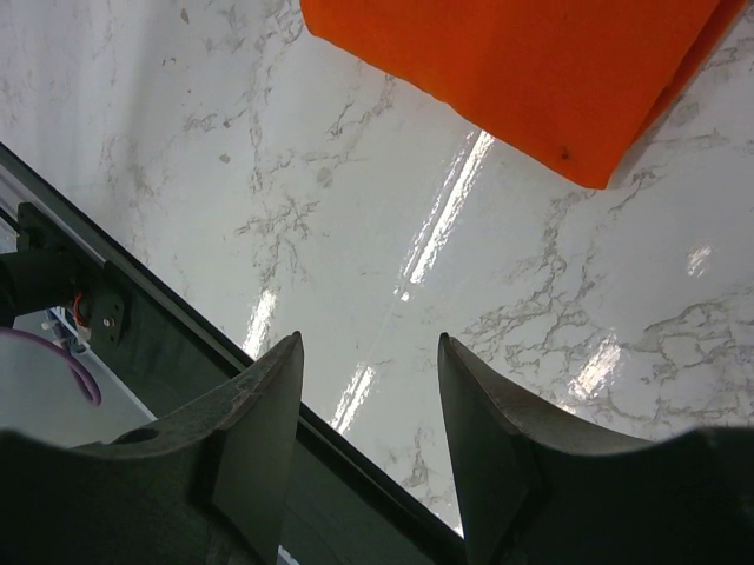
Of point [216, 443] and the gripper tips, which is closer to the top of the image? The gripper tips.
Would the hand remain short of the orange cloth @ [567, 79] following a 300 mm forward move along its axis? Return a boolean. False
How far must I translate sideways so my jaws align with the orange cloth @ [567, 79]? Right 8.7 cm.
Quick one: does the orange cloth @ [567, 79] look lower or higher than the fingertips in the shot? Higher.
